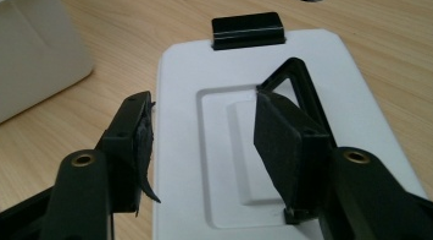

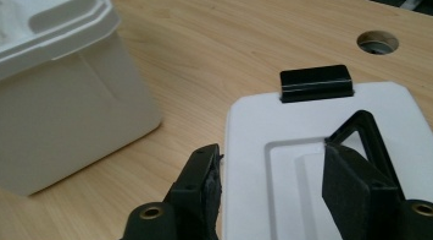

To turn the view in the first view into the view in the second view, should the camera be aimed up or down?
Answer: Up.
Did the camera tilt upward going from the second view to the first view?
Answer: No.
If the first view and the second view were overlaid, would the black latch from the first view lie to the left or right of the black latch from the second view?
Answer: Left.
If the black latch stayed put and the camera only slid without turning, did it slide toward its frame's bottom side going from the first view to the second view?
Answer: No.
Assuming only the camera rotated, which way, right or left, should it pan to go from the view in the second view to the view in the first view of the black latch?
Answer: Right.
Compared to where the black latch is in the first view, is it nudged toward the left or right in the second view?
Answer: Right.
